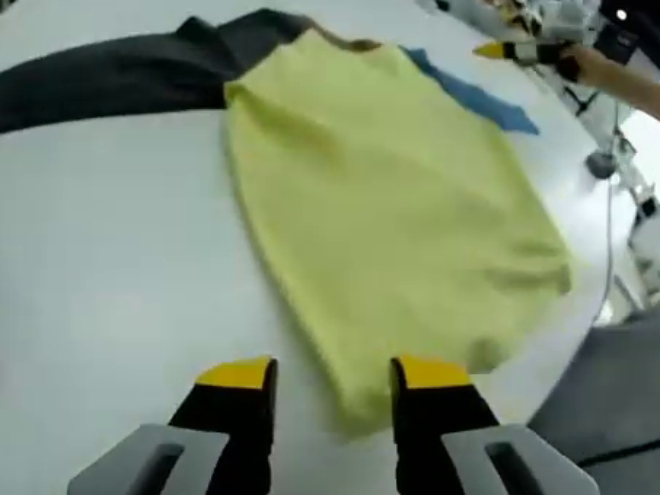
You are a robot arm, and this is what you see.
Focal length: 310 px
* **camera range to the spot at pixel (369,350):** 14 centimeters.
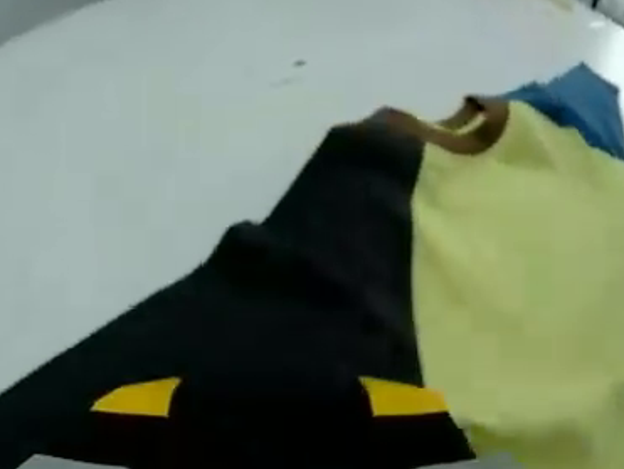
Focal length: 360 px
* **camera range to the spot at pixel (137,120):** 21 centimeters.
